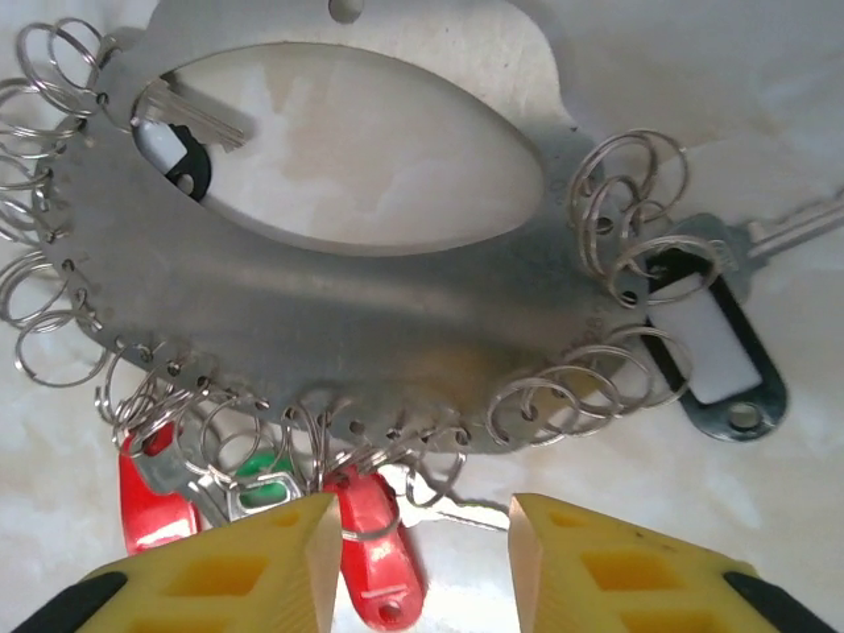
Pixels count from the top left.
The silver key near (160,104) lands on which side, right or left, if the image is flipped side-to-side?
right
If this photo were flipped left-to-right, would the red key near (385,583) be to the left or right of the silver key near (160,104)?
left
